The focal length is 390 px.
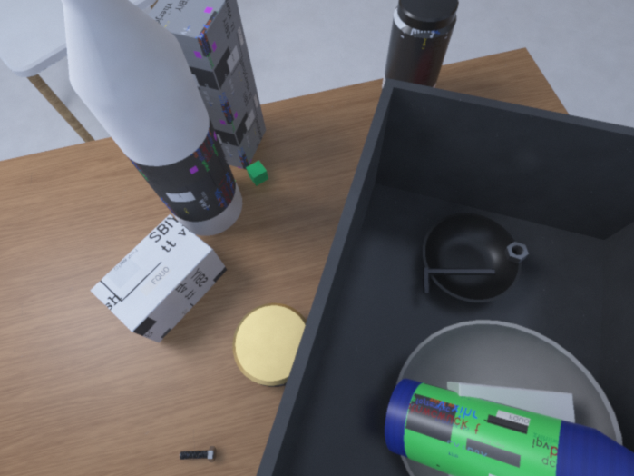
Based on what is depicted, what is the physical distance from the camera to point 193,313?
0.457 m

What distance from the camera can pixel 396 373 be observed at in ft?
1.382

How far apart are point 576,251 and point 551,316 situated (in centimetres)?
9.1

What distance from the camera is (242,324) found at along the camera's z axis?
1.363 ft

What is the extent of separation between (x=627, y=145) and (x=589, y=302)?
0.186 metres

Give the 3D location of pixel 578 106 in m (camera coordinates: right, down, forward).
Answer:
(0.937, -0.470, 1.431)

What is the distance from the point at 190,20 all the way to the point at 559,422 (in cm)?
42.9

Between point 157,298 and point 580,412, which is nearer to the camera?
point 580,412

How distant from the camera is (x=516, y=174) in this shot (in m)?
0.422

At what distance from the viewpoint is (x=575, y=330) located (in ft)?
1.426

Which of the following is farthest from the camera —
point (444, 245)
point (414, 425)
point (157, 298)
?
point (444, 245)

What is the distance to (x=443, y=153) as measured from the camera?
0.426 m

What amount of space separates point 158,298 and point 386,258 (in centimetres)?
26.1

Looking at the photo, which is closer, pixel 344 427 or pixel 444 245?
pixel 344 427

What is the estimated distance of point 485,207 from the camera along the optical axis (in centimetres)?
49.1

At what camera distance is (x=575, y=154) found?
0.373m

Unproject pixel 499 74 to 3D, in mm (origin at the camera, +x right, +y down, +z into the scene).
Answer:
(271, -242, 592)

